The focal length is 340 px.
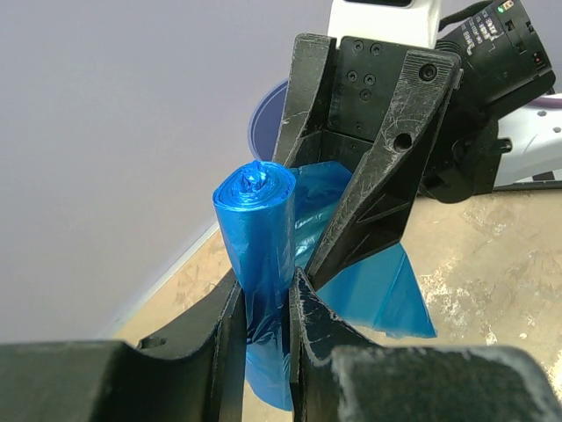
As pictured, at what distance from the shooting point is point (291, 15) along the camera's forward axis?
2.341 ft

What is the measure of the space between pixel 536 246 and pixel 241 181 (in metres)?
0.681

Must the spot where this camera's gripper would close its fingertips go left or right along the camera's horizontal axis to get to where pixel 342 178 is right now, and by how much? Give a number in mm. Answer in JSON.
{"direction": "right", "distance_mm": 37}

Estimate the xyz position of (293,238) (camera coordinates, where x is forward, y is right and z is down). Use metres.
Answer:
(0.116, 0.002, 0.008)

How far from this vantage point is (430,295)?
2.003ft

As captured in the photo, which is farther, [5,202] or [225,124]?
[225,124]

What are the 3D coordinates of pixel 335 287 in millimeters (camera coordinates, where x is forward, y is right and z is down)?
(196, 28, 42)

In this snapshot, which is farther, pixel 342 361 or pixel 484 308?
pixel 484 308

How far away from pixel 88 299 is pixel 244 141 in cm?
47.4

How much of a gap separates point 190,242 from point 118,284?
17.8 cm

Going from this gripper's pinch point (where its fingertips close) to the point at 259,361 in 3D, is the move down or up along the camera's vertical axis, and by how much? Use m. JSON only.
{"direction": "down", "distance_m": 0.036}

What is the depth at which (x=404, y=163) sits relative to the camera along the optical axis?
15.6cm

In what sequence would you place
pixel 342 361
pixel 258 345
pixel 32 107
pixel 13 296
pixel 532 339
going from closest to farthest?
pixel 342 361 → pixel 258 345 → pixel 32 107 → pixel 532 339 → pixel 13 296

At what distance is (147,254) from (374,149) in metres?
0.703

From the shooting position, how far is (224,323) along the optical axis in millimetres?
89

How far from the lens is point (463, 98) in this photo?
0.735 feet

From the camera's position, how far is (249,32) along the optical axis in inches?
26.22

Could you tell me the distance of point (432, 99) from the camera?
148mm

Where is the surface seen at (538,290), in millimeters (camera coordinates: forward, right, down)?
(568, 423, 129)

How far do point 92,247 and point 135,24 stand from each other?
406 millimetres

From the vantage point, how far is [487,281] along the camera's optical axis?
595 mm

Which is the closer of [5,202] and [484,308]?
[5,202]

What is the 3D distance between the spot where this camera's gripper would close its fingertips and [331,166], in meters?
0.063

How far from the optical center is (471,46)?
21.1cm

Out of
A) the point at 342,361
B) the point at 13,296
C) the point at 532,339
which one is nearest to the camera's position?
the point at 342,361

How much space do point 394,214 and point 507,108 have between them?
0.442 ft

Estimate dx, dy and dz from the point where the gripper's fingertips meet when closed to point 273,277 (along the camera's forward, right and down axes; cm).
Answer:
(-3.6, 0.4, -0.4)
